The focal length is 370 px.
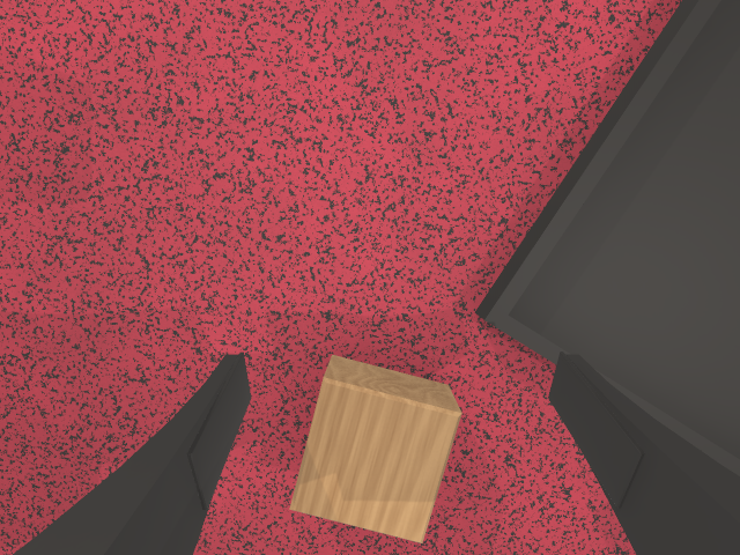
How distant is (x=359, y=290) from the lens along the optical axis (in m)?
0.140

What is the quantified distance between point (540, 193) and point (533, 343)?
0.054 m

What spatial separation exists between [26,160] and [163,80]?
60 mm

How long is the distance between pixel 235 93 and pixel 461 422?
0.150 m

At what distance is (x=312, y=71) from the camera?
0.132 meters

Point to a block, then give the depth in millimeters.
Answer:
(376,449), 120 millimeters

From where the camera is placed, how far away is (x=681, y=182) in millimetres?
130

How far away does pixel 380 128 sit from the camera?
13.3 cm

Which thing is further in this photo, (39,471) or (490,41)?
(39,471)

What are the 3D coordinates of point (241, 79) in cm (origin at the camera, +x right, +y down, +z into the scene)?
(-4.6, -7.1, 13.2)

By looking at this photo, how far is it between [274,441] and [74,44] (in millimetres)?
164

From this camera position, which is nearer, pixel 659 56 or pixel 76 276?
pixel 659 56

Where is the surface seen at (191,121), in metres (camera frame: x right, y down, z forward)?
(-0.065, -0.056, 0.134)

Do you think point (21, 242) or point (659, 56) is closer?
point (659, 56)

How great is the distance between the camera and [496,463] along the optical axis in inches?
5.76

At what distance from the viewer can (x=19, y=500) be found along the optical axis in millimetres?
152

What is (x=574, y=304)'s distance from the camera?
5.34 inches

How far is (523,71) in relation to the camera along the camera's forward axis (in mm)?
130
